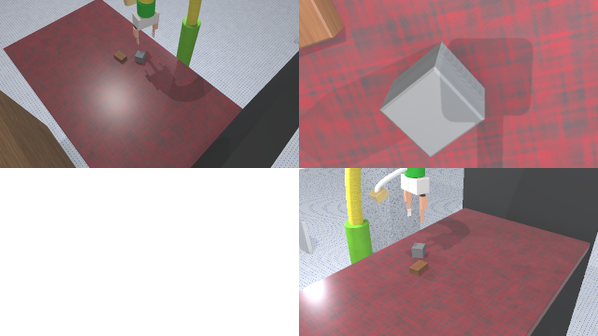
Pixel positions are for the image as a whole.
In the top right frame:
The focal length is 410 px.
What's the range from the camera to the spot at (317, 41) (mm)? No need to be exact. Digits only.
204
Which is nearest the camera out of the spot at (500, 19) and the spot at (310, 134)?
spot at (500, 19)
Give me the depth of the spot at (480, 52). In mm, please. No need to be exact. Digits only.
220
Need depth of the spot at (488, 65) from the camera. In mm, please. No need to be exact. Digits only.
223
